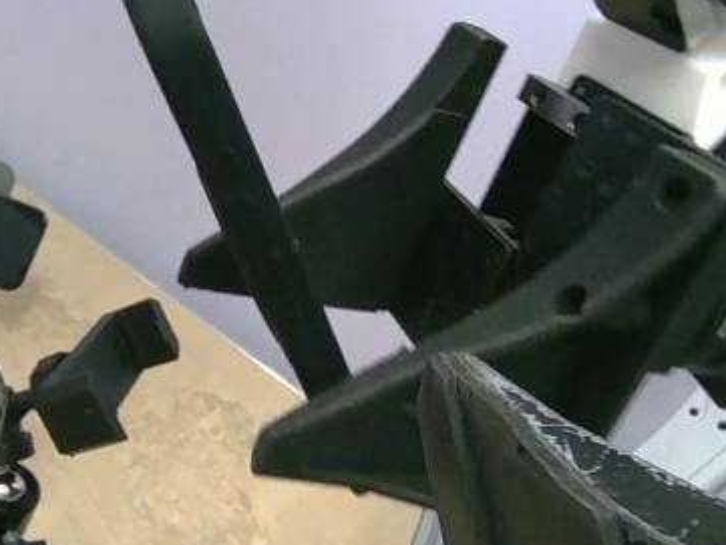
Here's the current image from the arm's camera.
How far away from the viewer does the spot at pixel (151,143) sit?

0.885 meters

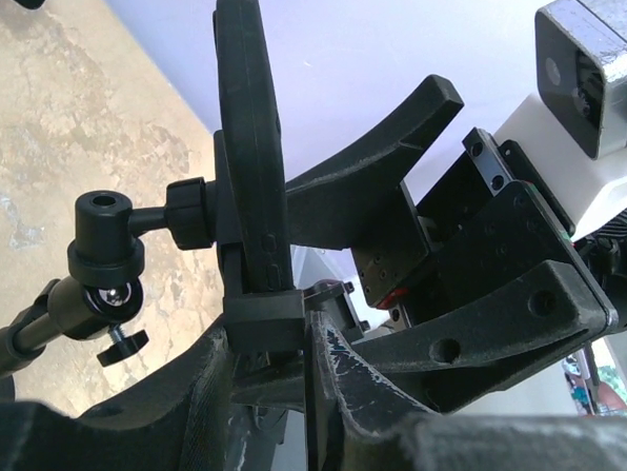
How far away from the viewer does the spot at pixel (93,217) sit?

0.154 meters

